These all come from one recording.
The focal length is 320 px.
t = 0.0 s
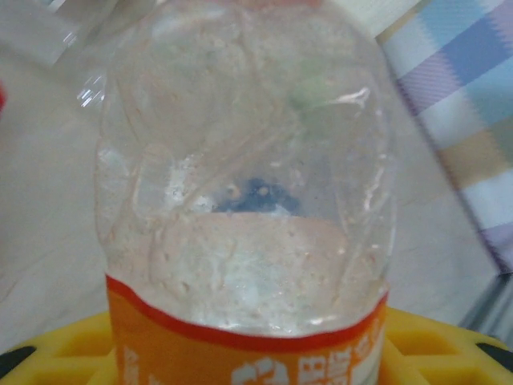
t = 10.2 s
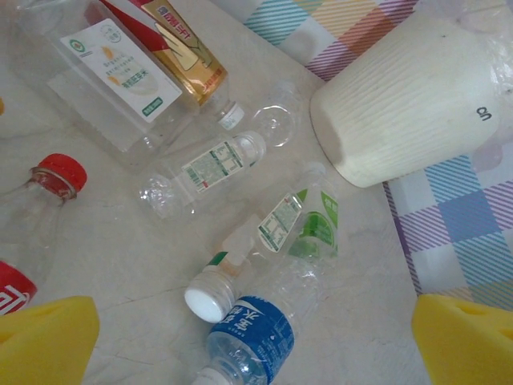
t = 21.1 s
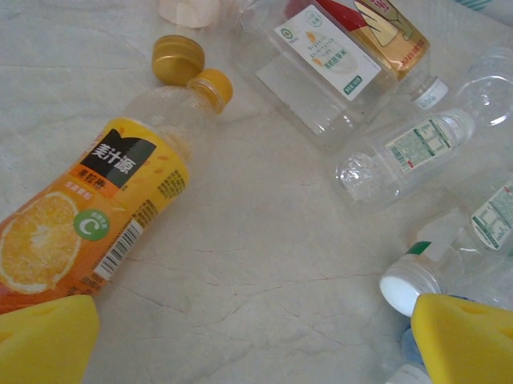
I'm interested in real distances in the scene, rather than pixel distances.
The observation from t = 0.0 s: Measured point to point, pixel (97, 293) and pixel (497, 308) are five hundred sixty-eight millimetres apart.
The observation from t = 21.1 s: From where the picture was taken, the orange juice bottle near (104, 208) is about one hundred sixty millimetres away.
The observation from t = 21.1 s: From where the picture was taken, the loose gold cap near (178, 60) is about two hundred thirty millimetres away.
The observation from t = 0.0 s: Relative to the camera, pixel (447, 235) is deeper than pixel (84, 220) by two hundred seventy-two millimetres.
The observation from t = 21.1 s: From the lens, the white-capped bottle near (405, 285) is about two hundred twenty-eight millimetres away.
